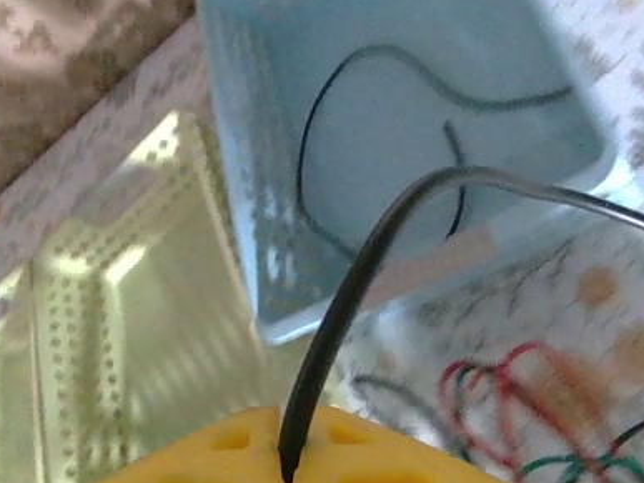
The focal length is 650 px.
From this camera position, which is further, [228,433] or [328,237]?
[328,237]

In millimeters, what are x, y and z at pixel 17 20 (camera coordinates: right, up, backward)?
(-296, 214, -597)

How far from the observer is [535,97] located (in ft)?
1.249

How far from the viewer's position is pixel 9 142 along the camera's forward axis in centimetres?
73.8

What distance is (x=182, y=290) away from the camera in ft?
1.747

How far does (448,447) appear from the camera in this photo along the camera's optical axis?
37.1 centimetres

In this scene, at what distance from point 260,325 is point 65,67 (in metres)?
0.446

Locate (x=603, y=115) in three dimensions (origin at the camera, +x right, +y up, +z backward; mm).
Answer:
(116, 52, -273)

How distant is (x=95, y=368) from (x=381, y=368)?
0.817 ft

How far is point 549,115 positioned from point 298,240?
171 mm

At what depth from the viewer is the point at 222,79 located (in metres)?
0.447

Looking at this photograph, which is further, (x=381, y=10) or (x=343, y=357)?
(x=381, y=10)

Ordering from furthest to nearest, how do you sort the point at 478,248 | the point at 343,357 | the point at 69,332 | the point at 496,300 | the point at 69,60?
the point at 69,60, the point at 69,332, the point at 343,357, the point at 496,300, the point at 478,248

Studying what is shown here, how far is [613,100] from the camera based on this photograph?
14.07 inches

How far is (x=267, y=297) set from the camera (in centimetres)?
37.9

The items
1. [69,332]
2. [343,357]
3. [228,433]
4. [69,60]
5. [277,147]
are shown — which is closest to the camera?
[228,433]

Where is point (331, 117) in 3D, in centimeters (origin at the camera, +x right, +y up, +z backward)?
(0.7, 9.1, -47.3)

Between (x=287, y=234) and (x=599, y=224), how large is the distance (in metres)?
0.184

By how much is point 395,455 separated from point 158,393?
47.4 cm

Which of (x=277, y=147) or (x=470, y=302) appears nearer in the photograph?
(x=470, y=302)

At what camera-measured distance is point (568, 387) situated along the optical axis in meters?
0.341

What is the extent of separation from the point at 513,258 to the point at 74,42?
0.498m

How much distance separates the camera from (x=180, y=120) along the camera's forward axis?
0.458 meters
